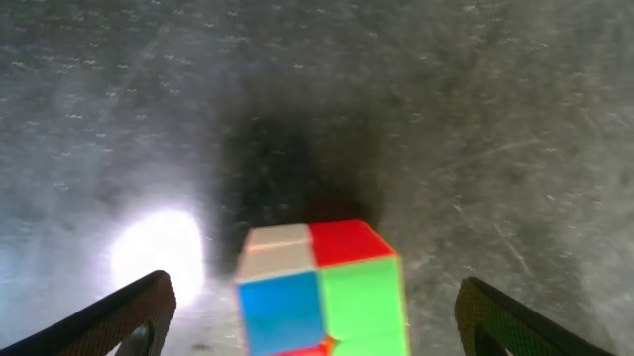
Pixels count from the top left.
Query: How far are the gripper fingertips from the multicoloured puzzle cube in m?
Result: 0.007 m
